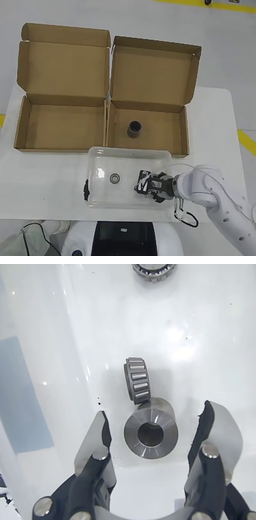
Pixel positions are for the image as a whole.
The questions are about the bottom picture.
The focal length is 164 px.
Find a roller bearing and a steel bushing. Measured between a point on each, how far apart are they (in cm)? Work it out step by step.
Roller bearing: pixel (137, 384), depth ≈ 11.7 cm
Steel bushing: pixel (150, 433), depth ≈ 11.7 cm
Offset in the image plane ≈ 3.7 cm
Depth offset = 11.7 − 11.7 = 0.0 cm
Total distance = √(offset in the image plane² + depth offset²) = √(3.7² + 0.0²) = 3.7 cm
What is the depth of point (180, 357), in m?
0.14
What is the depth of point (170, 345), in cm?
14.1
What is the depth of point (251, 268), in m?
0.12
